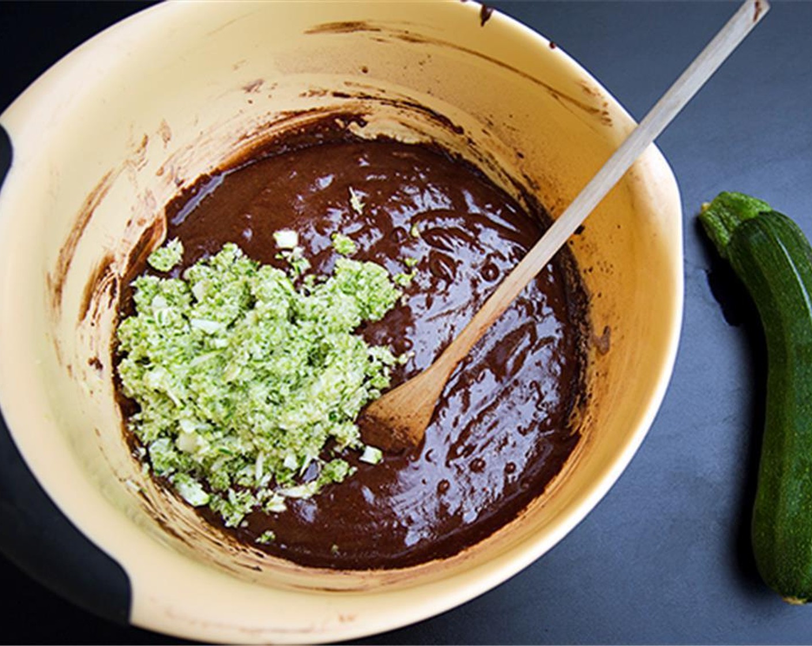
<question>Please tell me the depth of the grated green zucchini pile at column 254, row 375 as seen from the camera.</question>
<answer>515 millimetres</answer>
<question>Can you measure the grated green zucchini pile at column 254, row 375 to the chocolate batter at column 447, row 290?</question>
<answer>97 millimetres</answer>
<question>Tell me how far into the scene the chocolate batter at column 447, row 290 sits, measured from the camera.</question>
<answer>553 millimetres</answer>
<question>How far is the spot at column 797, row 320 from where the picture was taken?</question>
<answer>565 millimetres</answer>
